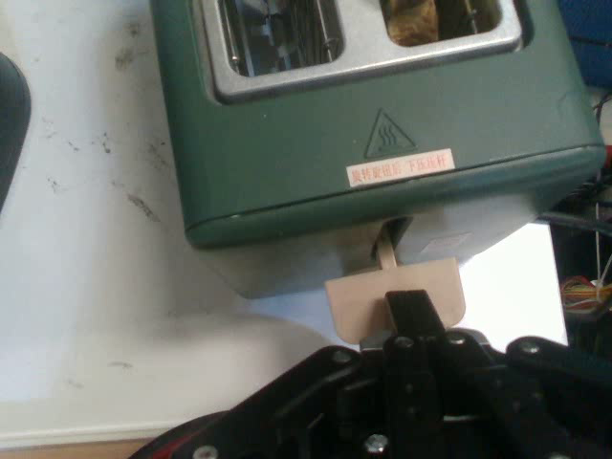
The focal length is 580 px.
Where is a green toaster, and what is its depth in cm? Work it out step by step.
Location: (323, 134)
Endpoints: (174, 153), (584, 89)
Size in the image = √((584 − 174)² + (153 − 89)²) = 415 px
True size ≈ 12.2 cm
Depth = focal length × true size / size in the image = 580 × 12.2 / 415 = 17.1 cm
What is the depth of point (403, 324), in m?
0.15
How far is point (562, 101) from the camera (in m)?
0.17
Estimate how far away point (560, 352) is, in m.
0.14
